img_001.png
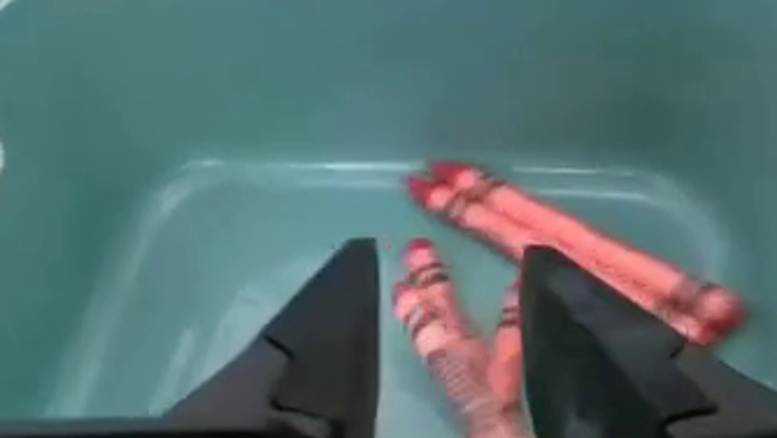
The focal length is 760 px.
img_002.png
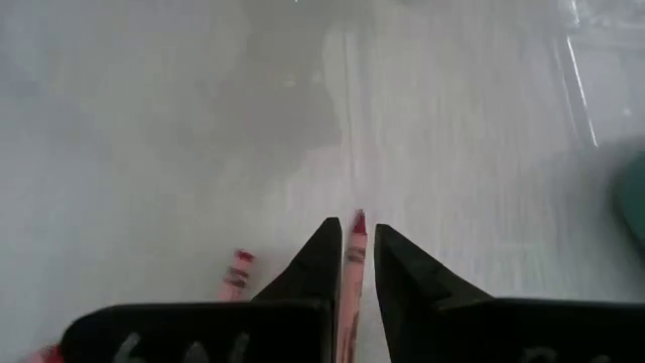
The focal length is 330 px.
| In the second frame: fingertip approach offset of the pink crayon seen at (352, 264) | 8.0 cm. |
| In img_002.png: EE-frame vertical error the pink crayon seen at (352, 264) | 6.6 cm down. |
